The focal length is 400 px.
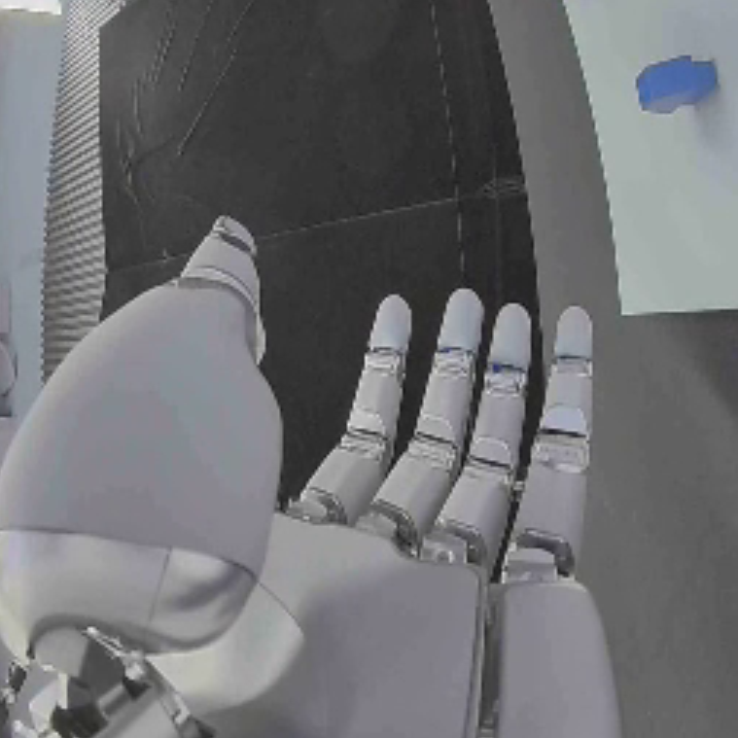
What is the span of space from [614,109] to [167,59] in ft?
4.285

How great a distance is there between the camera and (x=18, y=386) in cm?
146.4

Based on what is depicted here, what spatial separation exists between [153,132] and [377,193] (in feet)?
2.658

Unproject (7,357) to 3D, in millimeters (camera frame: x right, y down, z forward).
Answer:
(-1758, 18, 1432)

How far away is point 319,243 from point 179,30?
778 mm

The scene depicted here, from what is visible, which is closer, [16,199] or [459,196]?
[459,196]

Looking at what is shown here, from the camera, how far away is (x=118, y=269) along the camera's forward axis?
3.905 ft

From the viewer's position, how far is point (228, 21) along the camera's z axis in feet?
2.890

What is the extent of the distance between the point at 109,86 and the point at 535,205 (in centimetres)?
152.3

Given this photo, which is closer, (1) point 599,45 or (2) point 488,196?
(1) point 599,45

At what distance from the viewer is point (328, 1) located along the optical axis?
0.766m

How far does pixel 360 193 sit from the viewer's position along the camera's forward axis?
80.9 cm

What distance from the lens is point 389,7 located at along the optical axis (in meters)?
0.712

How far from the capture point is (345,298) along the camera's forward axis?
0.852 m

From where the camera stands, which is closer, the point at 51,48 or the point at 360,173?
the point at 360,173

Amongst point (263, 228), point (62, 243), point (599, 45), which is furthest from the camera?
point (62, 243)

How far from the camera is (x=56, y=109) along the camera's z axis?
4.460 feet

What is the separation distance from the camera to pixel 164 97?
1012mm

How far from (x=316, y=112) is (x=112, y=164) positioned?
88.5 cm

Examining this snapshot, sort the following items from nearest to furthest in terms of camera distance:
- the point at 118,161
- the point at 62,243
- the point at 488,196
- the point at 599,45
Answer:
the point at 599,45, the point at 488,196, the point at 118,161, the point at 62,243

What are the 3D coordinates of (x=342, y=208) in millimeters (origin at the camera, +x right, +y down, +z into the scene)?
(-51, -275, 830)

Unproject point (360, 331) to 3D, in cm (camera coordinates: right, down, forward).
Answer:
(-1.8, -6.3, 83.9)

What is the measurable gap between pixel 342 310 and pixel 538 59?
59.2 cm
